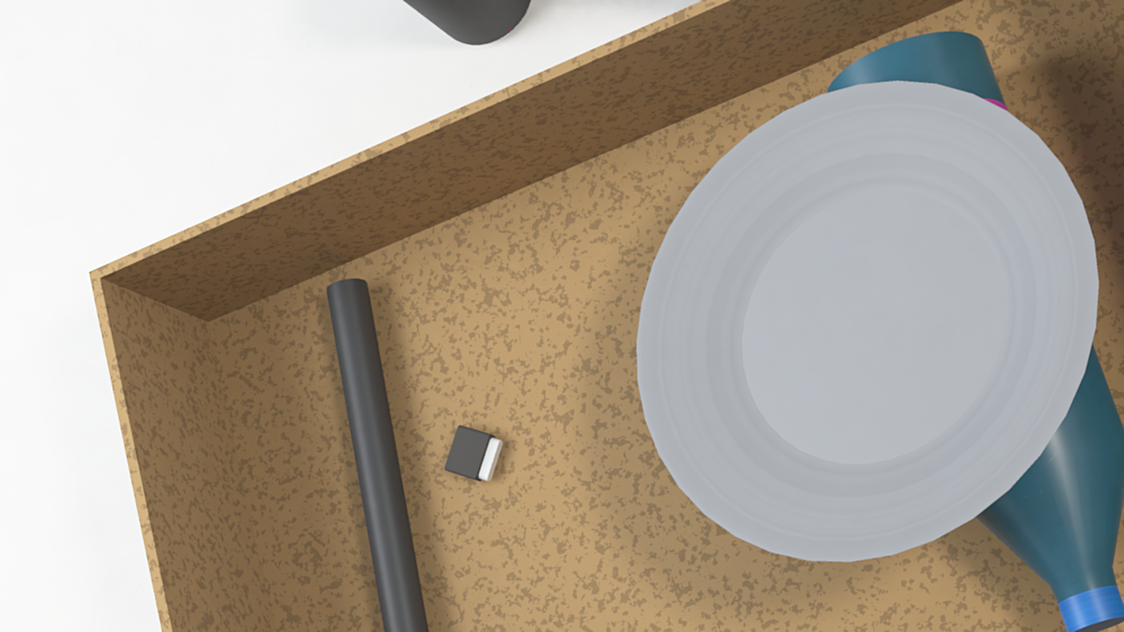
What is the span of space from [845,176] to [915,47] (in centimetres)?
7.6

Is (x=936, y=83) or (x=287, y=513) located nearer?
(x=936, y=83)

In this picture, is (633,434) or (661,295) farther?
(633,434)

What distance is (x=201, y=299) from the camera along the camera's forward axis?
1362 mm

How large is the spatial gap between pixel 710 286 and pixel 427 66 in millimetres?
293

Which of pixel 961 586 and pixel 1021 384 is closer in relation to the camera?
pixel 1021 384

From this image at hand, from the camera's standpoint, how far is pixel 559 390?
1.293 metres

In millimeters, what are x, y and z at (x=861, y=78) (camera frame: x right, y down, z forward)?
(156, -124, 1171)

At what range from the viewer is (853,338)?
3.713 ft

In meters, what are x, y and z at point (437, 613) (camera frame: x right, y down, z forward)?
(-0.071, 0.171, 1.292)

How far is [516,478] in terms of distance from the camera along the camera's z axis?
1292mm

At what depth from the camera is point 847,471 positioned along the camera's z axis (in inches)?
43.70

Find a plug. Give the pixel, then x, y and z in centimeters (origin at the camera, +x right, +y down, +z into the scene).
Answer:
(473, 454), at (-5.1, 8.0, 129.5)

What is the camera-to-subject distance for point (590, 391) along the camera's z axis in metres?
1.285

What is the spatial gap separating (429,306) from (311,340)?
0.266 ft

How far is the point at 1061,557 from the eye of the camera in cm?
109.5

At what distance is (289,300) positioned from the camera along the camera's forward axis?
137.9 centimetres

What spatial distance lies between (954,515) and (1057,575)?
0.262 ft
